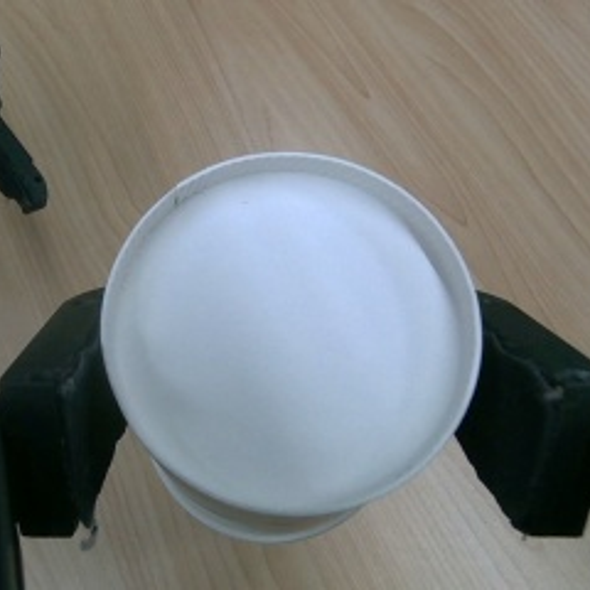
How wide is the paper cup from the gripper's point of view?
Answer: 0.054 m
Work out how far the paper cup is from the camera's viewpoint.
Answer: 0.080 m
